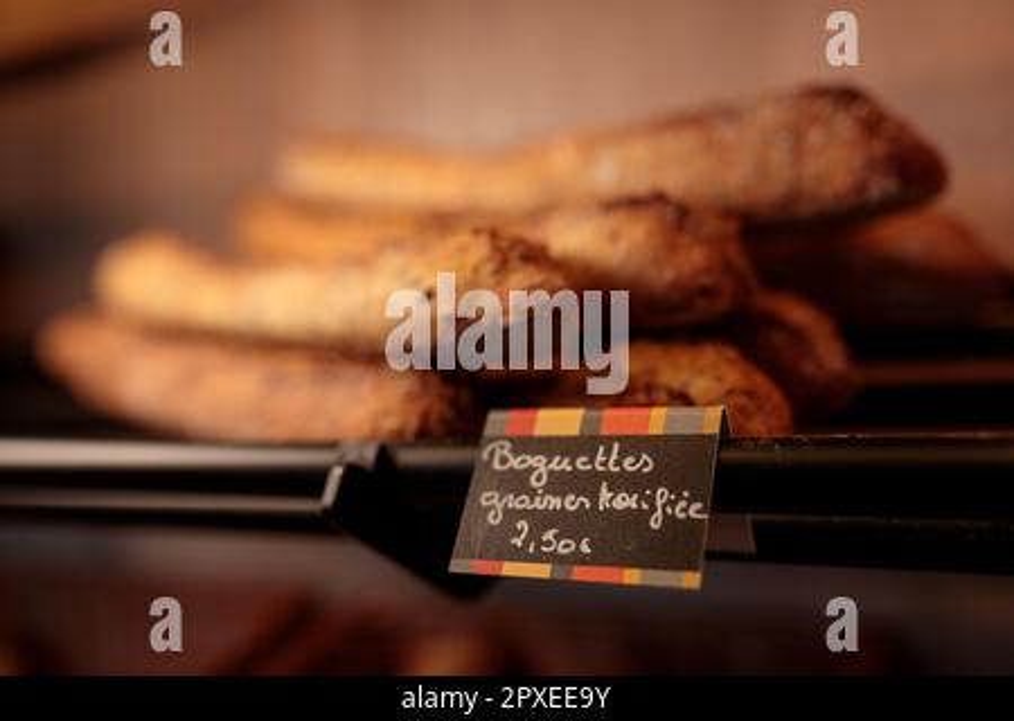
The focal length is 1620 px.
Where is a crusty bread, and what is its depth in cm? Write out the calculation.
Position in the image: (659, 156)
Edge pixels: (280, 179), (938, 156)
Span in the image = √((938 − 280)² + (179 − 156)²) = 658 px
True span ≈ 28.7 cm
Depth = focal length × true span ÷ span in the image = 1620 × 28.7 ÷ 658 = 70.7 cm
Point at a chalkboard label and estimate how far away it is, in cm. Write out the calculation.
Position in the image: (591, 496)
Edge pixels: (463, 514), (713, 478)
Span in the image = √((713 − 463)² + (514 − 478)²) = 253 px
True span ≈ 9.3 cm
Depth = focal length × true span ÷ span in the image = 1620 × 9.3 ÷ 253 = 59.5 cm
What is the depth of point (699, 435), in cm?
58.6
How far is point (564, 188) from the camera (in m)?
0.77
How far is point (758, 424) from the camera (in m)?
0.61
